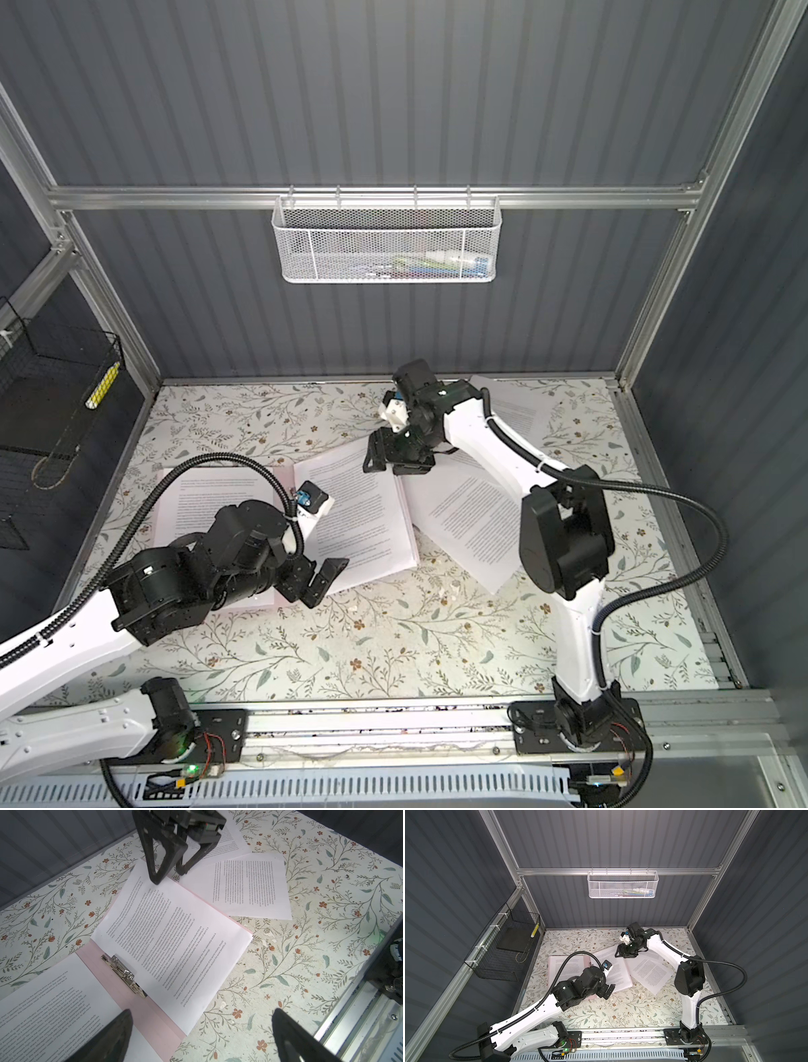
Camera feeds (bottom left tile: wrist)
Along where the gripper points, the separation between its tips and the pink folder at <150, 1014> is 5.0 in.
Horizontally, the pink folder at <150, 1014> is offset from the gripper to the left.
